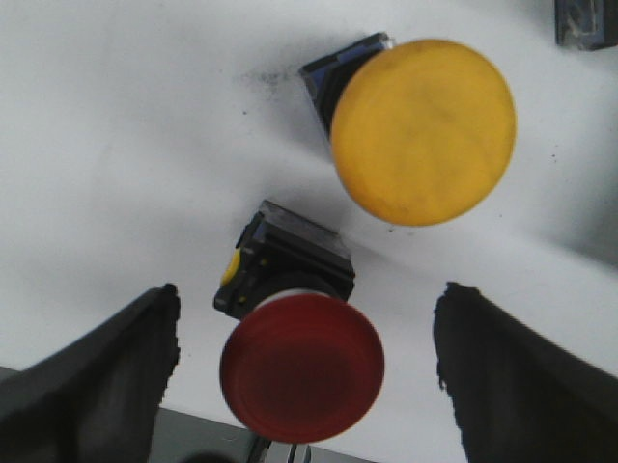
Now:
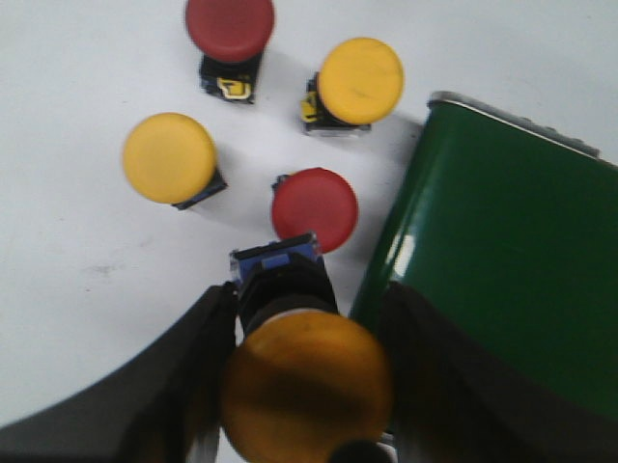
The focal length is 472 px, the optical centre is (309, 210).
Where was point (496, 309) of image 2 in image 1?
out of view
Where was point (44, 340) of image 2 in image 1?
[177, 189]
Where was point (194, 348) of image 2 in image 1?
on the gripper
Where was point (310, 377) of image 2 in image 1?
moved
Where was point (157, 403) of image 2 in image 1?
on the gripper
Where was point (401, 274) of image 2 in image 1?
out of view
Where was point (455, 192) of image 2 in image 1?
out of view
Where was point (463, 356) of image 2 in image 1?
on the gripper
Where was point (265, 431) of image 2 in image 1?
moved
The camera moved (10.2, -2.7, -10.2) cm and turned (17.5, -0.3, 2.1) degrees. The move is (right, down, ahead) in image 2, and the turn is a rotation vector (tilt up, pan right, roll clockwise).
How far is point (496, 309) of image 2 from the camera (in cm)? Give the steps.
In image 1: out of view, so can't triangulate
Depth by eye ≈ 21.9 cm
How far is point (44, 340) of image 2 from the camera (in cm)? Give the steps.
In image 1: (177, 189)
Lens distortion: small
Corrected for the turn = (177, 189) rotated by (-17.5, 0.3, -2.1) degrees = (177, 341)
Parallax in x = 177 − 44 = 133 px
Pixels from centre = 177 − 309 = -132 px
Depth = (focal length × move right − pixels from centre × move ahead) / parallax = (472 × 10.2 − (-132) × (-10.2)) / 133 = (4814.4 − 1346.4) / 133 = 3468 / 133 = 26.1 cm
